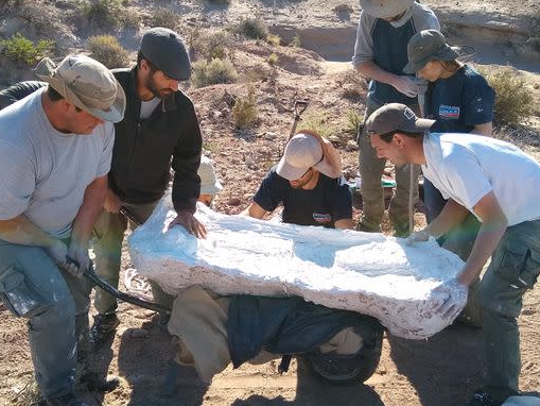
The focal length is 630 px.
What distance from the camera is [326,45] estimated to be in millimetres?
14977

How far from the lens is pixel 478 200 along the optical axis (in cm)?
277

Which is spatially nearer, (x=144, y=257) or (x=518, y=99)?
(x=144, y=257)

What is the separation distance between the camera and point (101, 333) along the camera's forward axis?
3836 millimetres

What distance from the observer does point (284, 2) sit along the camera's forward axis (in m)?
16.4

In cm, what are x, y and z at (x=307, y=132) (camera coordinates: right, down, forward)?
(22, -42, 375)

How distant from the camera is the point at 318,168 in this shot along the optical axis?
3789 millimetres

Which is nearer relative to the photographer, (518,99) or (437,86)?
(437,86)

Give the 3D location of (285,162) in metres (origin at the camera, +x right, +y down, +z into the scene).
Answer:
(0.09, -0.24, 3.72)

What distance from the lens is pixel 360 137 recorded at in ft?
15.2

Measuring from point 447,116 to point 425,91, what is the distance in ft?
1.17

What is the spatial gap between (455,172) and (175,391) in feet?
6.10

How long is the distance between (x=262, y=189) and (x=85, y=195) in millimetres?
1194

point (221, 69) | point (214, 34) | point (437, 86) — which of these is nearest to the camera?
point (437, 86)

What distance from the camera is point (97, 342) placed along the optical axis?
12.5 ft

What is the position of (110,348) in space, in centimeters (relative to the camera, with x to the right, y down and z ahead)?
(-97, 88, 384)

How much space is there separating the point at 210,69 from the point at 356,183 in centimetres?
549

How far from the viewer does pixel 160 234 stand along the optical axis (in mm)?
3279

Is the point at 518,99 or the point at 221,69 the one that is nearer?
the point at 518,99

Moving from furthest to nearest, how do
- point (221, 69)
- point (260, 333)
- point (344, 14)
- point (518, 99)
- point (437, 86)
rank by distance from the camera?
point (344, 14), point (221, 69), point (518, 99), point (437, 86), point (260, 333)

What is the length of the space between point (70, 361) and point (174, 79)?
1466 mm

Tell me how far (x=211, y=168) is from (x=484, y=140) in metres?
2.02

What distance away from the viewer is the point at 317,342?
3.01 metres
